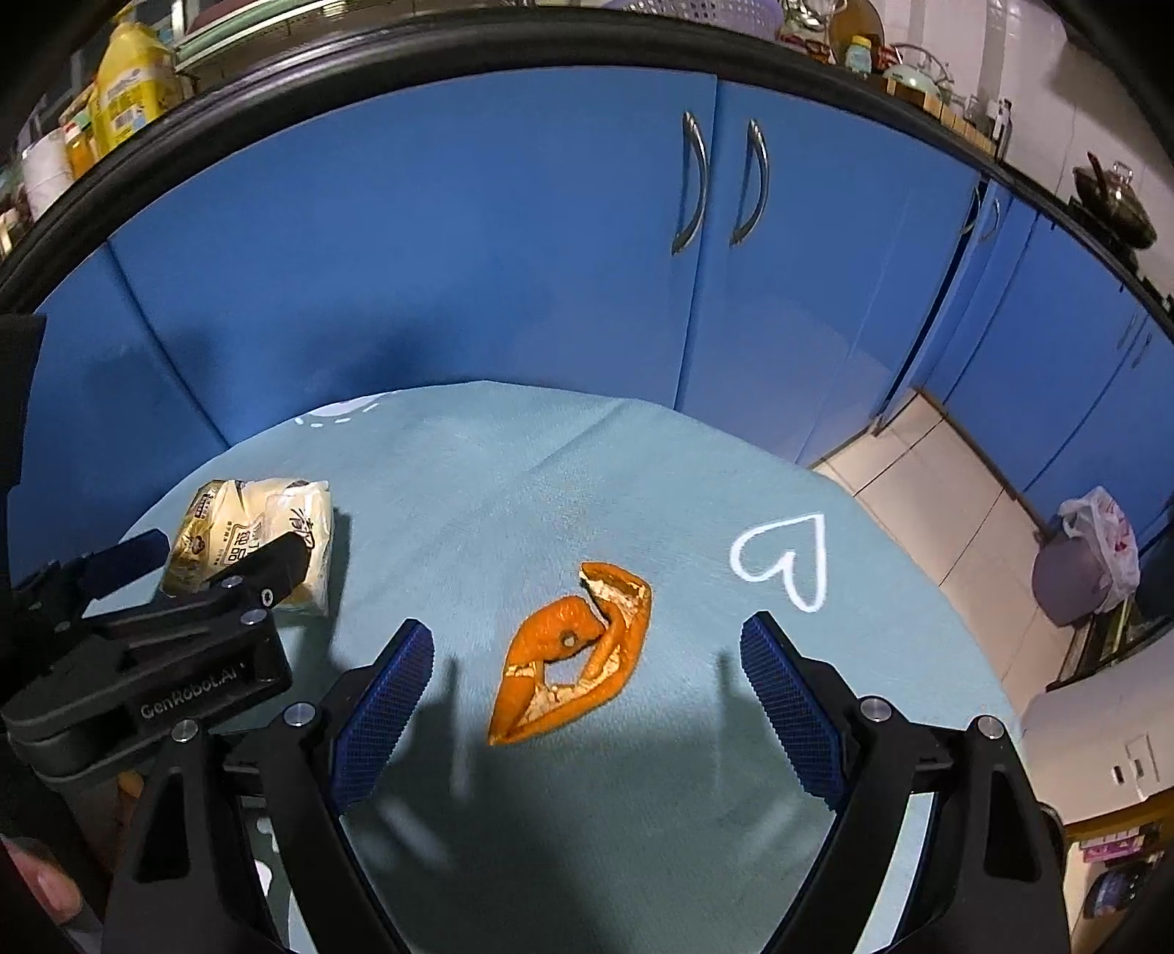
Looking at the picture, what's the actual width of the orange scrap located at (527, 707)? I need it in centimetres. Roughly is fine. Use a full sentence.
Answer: For the orange scrap located at (527, 707), the width is 4 cm.
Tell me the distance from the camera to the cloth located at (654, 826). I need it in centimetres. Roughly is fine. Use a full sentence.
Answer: Seen from the camera, the cloth located at (654, 826) lies at a depth of 11 cm.
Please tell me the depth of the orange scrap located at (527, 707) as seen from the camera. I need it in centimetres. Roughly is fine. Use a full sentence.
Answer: Seen from the camera, the orange scrap located at (527, 707) lies at a depth of 13 cm.
